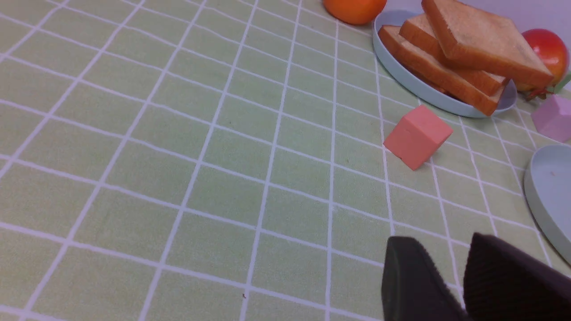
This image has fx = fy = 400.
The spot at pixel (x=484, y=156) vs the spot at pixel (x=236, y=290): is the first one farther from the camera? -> Yep
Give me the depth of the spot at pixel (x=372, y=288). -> 261 mm
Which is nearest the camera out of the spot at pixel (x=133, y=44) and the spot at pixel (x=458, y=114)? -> The spot at pixel (x=133, y=44)
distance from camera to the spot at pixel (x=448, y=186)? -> 368 mm
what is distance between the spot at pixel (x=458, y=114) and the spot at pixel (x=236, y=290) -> 323 mm
